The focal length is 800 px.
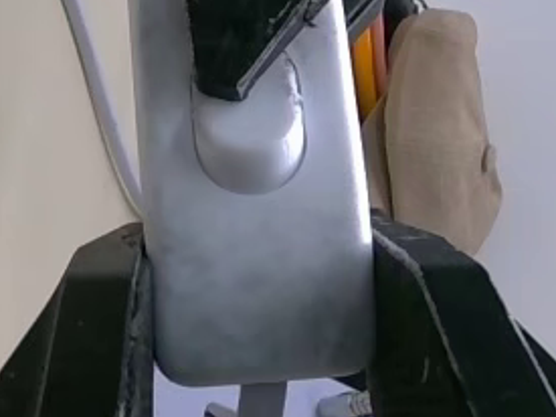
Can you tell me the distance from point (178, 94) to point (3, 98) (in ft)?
0.475

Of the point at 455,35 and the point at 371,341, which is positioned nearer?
the point at 371,341

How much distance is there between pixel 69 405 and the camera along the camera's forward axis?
0.215 ft

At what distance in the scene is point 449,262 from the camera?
0.081m

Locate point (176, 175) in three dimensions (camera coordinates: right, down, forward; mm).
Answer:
(-11, -4, 85)

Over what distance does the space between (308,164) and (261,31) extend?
15mm

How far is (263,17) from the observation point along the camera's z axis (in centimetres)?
8.1

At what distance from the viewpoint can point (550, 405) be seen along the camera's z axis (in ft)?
0.224

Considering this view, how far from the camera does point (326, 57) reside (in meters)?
0.088

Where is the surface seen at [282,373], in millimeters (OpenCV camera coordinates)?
(0, 18, 87)

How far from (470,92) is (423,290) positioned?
0.601 m

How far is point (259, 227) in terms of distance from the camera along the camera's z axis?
0.086 meters

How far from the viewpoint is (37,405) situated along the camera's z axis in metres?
0.066

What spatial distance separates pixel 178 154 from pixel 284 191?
0.039ft

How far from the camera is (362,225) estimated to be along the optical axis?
8.8cm

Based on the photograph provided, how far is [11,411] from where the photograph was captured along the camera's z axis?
65mm

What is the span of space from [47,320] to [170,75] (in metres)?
0.030

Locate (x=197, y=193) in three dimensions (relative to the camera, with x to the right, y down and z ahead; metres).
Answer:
(-0.009, -0.002, 0.085)
